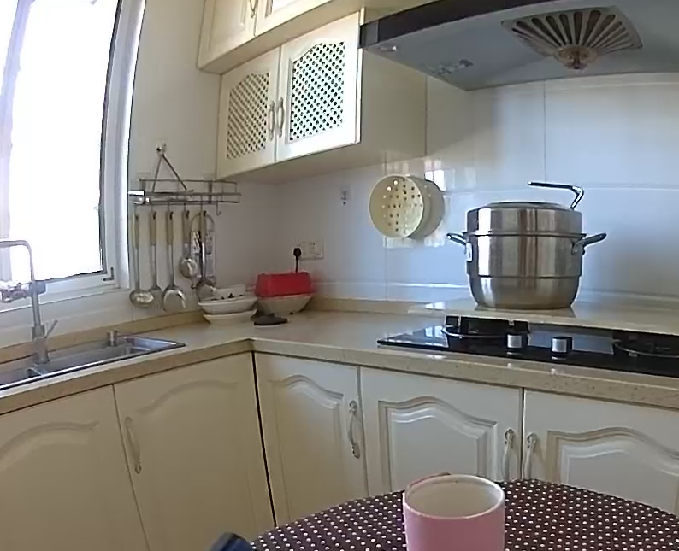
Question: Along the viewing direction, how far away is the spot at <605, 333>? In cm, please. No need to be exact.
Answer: 113 centimeters.

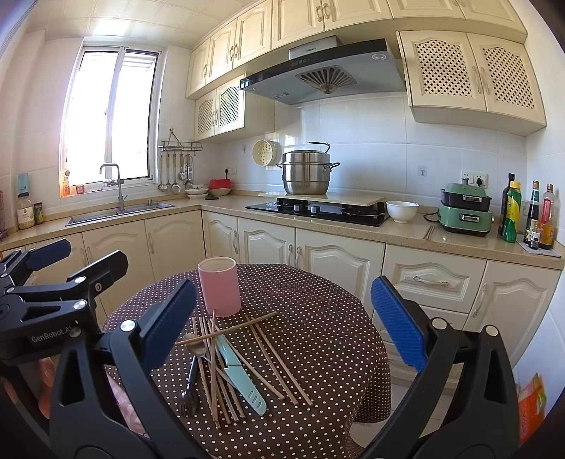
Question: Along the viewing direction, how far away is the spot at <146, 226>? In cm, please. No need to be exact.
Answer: 118 centimeters.

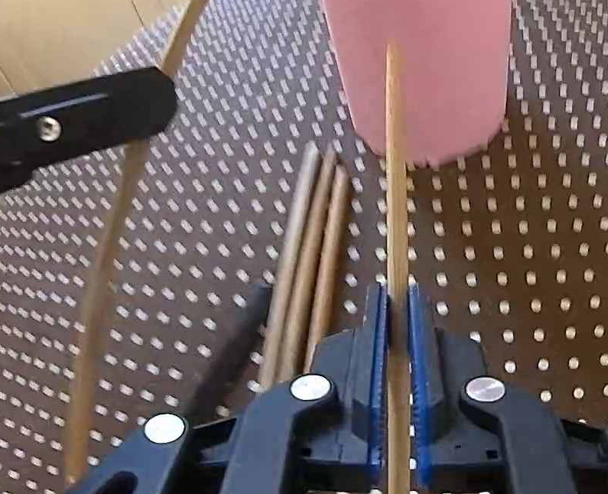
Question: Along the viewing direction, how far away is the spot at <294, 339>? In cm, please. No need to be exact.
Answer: 18 centimeters.

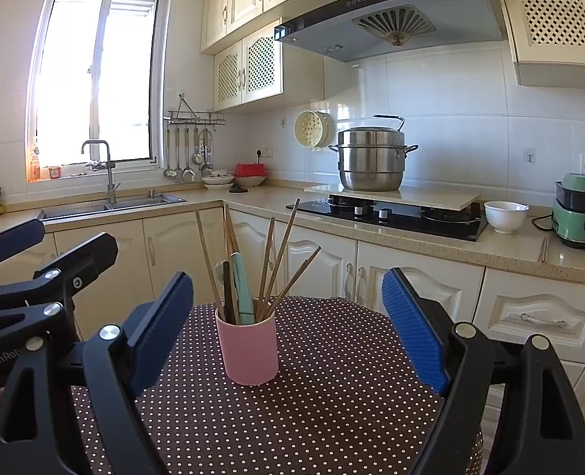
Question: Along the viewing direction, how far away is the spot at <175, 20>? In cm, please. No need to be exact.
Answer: 150 centimeters.

